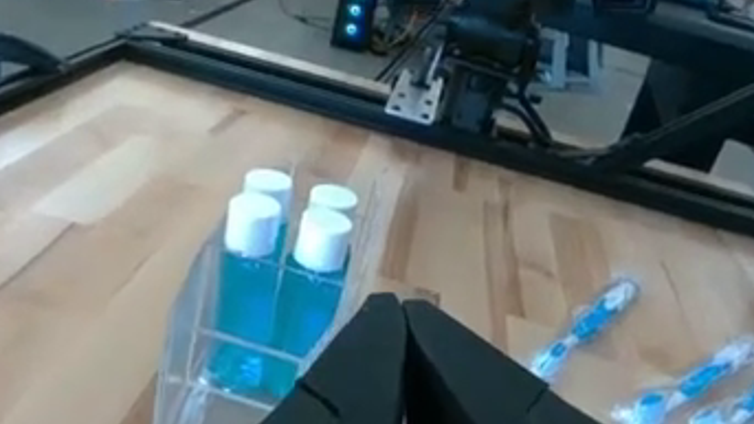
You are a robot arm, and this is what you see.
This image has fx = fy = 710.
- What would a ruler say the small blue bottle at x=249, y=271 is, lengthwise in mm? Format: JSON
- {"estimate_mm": 87}
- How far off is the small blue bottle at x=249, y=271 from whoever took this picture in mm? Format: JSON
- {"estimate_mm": 294}
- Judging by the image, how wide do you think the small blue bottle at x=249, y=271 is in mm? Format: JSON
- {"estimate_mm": 24}
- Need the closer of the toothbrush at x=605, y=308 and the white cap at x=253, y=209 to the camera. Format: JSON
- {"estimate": "white cap"}
